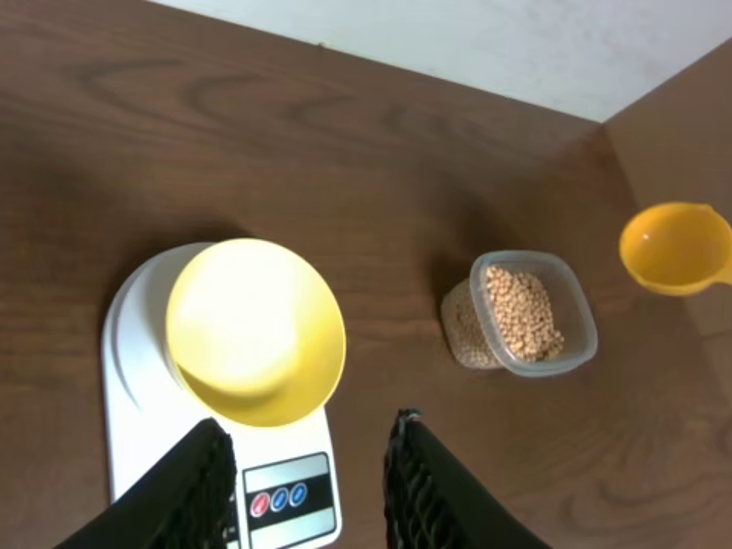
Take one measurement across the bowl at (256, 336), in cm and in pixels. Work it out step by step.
True size ≈ 11.4 cm
Edges: (256, 240), (256, 426)
Size in the image = 426 - 240 = 186 px
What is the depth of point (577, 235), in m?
0.714
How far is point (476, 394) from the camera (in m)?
0.490
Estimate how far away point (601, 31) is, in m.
0.662
